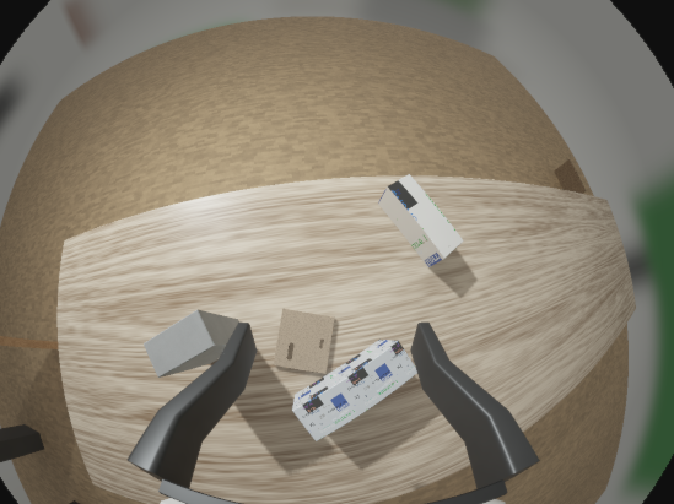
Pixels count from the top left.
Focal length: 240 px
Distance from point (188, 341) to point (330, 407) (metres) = 0.158
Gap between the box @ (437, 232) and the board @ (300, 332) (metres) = 0.164
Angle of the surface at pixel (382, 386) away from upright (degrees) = 90
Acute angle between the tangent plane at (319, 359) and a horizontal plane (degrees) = 0
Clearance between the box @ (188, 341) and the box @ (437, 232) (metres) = 0.276
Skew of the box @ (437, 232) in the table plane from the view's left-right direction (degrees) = 54
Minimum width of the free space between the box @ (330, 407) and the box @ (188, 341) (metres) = 0.094
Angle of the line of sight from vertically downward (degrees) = 20
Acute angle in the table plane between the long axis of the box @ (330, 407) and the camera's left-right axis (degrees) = 33
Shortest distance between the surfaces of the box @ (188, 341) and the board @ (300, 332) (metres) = 0.038
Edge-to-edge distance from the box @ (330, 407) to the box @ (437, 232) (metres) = 0.136
